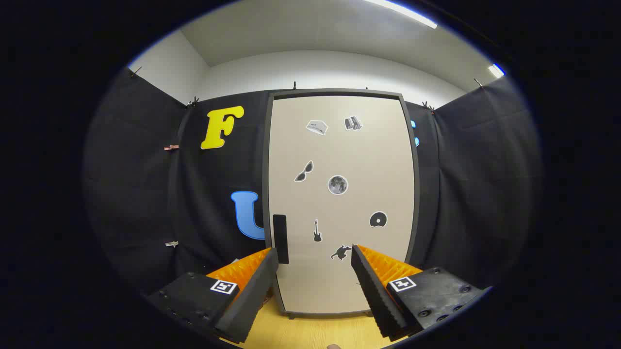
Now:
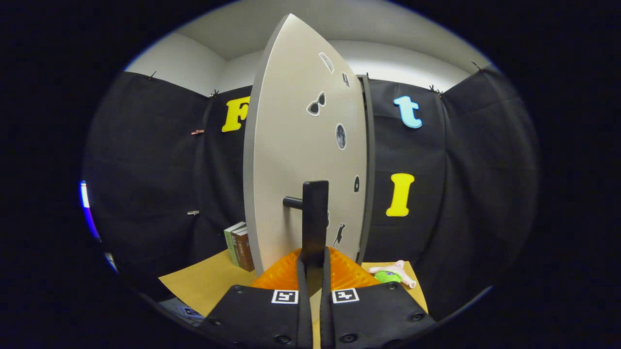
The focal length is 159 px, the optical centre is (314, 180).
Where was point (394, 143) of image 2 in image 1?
hidden
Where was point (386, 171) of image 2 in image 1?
hidden
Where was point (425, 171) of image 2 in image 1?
hidden
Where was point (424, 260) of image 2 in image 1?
hidden
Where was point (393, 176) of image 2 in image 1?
hidden
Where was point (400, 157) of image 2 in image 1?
hidden
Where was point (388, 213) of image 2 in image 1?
hidden
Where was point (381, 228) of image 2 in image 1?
hidden
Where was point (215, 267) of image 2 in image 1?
hidden
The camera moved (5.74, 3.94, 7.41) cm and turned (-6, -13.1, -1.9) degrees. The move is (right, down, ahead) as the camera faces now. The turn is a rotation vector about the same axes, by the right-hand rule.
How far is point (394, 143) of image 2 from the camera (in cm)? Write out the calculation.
Same point in image 1: hidden, so can't triangulate
Estimated depth: about 29.2 cm
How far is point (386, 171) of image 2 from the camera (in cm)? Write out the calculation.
Same point in image 1: hidden, so can't triangulate
Estimated depth: about 30.2 cm
